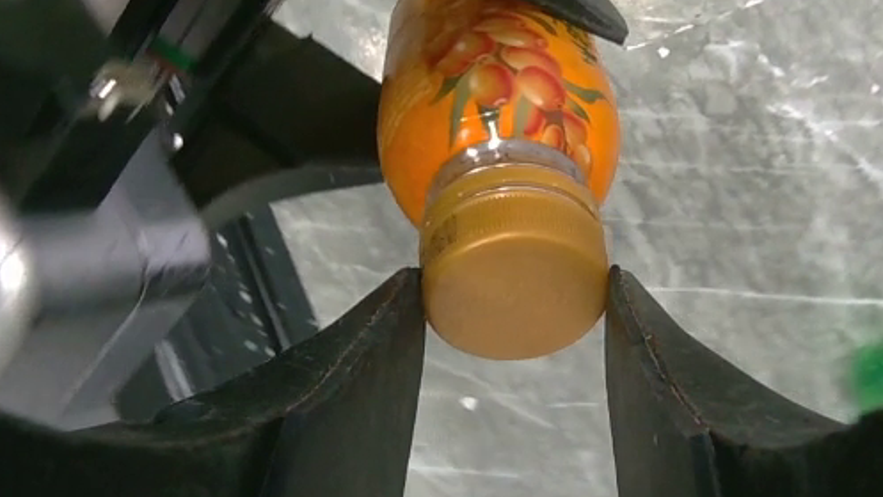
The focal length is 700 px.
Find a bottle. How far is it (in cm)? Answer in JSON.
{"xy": [498, 119], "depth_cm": 15.3}
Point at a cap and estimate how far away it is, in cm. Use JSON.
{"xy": [514, 249], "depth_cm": 13.6}
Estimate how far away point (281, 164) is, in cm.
16.8
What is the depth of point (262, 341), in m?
0.443
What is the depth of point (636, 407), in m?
0.097
